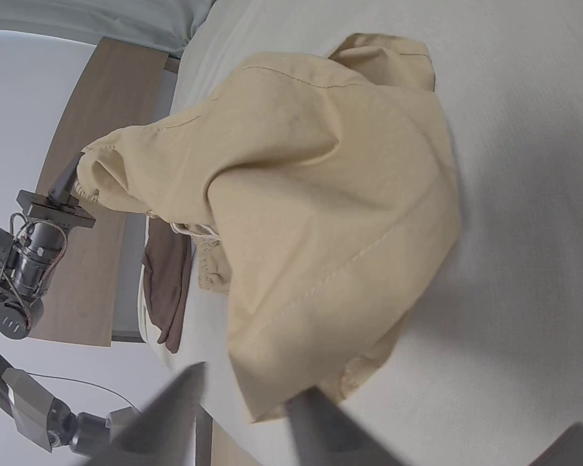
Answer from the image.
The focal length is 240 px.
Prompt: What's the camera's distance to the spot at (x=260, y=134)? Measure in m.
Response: 0.120 m

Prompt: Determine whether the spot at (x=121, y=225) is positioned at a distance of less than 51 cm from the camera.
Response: Nope

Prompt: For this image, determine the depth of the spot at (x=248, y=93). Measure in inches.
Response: 5.1 in

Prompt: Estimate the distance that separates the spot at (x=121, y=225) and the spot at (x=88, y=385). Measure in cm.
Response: 68.3 cm

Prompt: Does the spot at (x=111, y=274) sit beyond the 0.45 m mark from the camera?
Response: Yep

